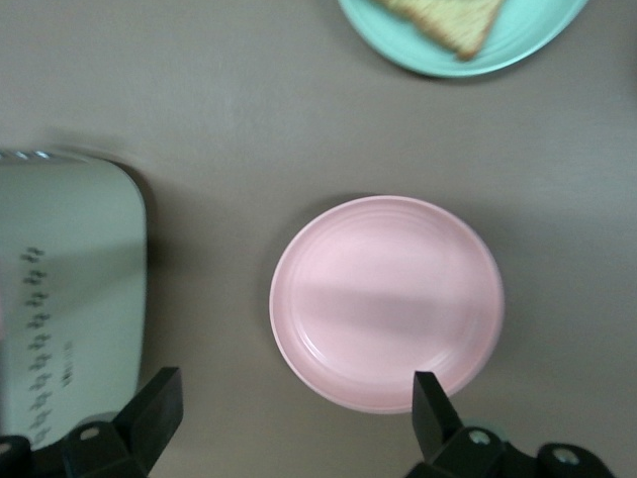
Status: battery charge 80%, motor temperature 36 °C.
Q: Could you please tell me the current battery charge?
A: The battery charge is 80%.
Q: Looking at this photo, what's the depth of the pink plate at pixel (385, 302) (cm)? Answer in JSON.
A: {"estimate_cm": 35.9}
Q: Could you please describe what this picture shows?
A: It shows a grey surface seen from above with an empty pink plate, part of a turquoise plate with a piece of bread on it, a pale green object with dark markings at the left, and two black gripper fingers at the bottom.
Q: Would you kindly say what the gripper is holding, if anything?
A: The gripper's black fingers are apart and it isn't holding anything.
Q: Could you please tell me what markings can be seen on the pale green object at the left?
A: It has a column of small dark markings running along its surface.
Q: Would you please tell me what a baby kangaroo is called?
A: A joey
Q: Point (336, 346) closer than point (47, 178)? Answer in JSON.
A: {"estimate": false}
